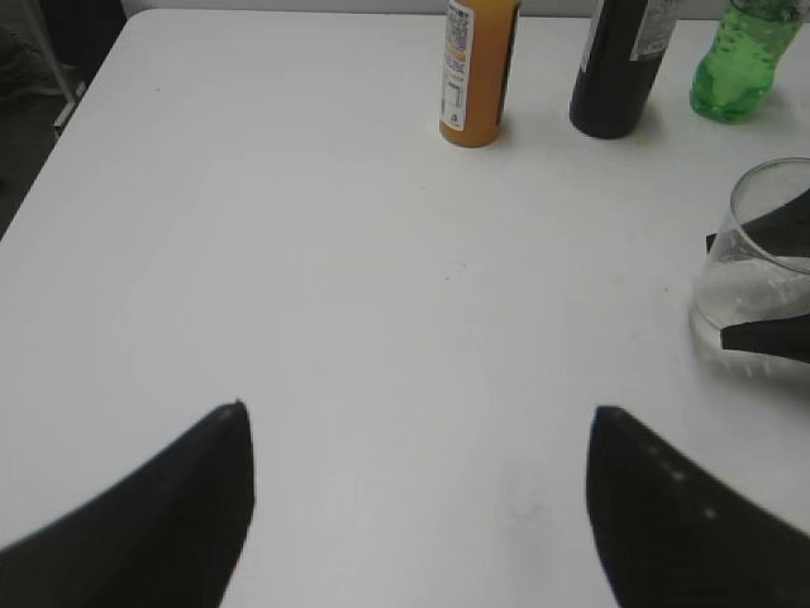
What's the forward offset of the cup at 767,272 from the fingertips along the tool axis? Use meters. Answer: 0.195
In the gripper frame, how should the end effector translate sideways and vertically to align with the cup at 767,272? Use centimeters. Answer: 17.5 to the right, 3.0 down
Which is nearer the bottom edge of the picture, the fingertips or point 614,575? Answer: point 614,575
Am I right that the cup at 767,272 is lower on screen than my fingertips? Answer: no
